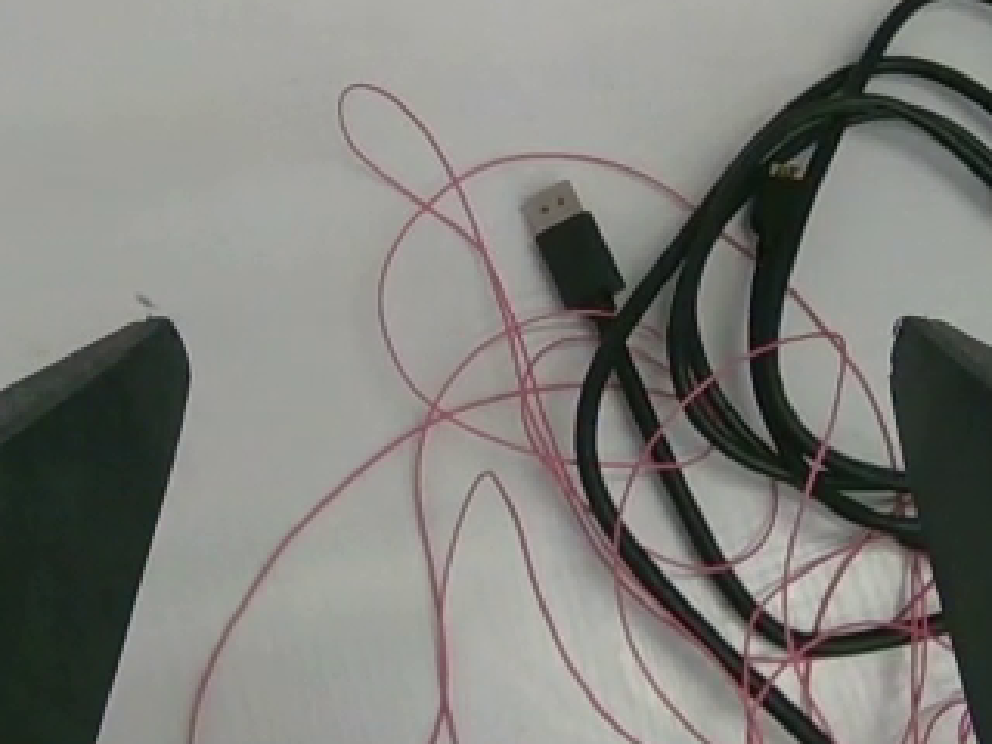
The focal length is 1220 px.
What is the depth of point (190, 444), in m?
0.355
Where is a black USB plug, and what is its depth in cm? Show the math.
Pixel: (571, 243)
Edge pixels: (545, 189), (601, 310)
Size in the image = sqrt((601 - 545)^2 + (310 - 189)^2) = 133 px
Real size ≈ 4.4 cm
Depth = focal length * real size / size in the image = 1220 * 4.4 / 133 = 40.4 cm
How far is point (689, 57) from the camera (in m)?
0.419
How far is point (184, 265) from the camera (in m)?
0.375
